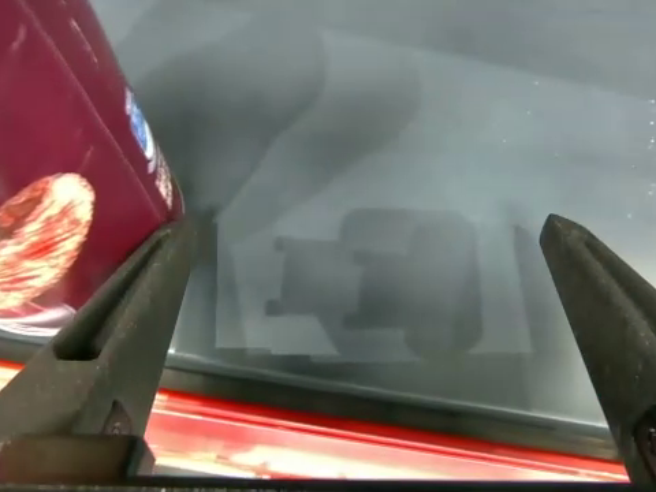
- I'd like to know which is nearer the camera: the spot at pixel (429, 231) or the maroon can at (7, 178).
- The maroon can at (7, 178)
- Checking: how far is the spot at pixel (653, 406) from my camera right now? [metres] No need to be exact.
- Roughly 0.08 m
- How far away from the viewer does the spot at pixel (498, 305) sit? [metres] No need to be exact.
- Roughly 0.14 m
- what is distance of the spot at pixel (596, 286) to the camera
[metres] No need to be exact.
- Roughly 0.09 m
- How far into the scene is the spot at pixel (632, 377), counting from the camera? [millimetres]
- Roughly 81 mm
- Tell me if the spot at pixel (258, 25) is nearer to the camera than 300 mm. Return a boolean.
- True
